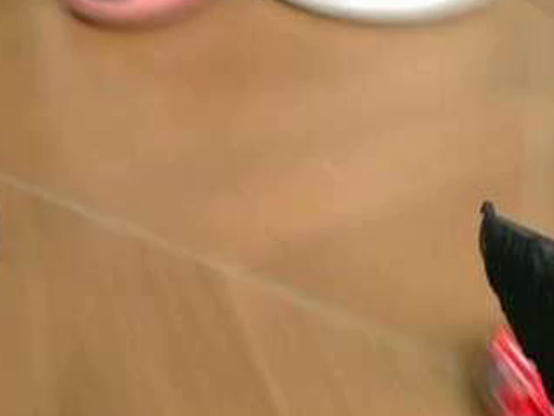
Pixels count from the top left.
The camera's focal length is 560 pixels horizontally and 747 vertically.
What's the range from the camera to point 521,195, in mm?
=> 508
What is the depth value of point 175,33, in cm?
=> 66.3
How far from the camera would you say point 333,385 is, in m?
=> 0.389
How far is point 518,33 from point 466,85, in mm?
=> 105
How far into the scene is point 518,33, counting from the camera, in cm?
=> 66.3
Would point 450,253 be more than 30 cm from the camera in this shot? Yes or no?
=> Yes
